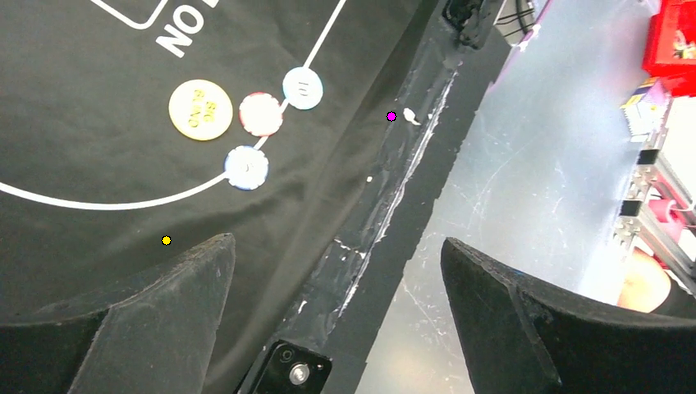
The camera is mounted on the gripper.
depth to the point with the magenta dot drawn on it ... 39 cm
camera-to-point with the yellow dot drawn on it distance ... 30 cm
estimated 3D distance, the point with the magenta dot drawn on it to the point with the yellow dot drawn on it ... 26 cm
